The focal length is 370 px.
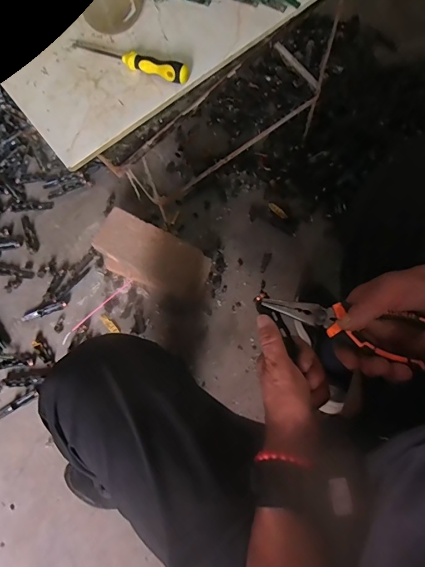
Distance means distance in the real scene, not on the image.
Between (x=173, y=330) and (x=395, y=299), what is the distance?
1.747 ft

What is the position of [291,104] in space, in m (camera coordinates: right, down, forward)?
(0.187, -0.421, 0.884)

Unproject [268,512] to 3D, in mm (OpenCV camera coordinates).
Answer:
(44, 178, 292)

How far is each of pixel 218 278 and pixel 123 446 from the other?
532 millimetres

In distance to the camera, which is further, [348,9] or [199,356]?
[348,9]

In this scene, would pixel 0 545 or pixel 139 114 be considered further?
pixel 0 545

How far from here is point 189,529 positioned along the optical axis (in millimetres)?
304

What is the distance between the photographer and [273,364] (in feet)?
1.127

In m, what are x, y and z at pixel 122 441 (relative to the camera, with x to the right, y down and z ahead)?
(-0.078, 0.137, 0.324)

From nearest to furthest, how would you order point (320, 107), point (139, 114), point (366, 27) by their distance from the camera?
point (139, 114) → point (320, 107) → point (366, 27)

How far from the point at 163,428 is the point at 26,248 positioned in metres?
0.674

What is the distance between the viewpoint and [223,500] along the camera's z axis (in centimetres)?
31.4

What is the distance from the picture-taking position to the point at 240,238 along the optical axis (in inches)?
33.28

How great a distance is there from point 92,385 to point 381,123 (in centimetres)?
74.1

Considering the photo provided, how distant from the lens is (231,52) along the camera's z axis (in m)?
0.455

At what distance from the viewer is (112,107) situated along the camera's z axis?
1.437ft

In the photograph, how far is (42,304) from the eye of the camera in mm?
812

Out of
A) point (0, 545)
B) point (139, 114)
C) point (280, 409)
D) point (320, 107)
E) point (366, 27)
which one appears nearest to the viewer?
point (280, 409)

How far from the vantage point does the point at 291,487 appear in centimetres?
30.0

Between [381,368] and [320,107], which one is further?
[320,107]

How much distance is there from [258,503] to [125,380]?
0.511 ft

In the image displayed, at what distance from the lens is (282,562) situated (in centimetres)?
27.3

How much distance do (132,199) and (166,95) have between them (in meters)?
0.468
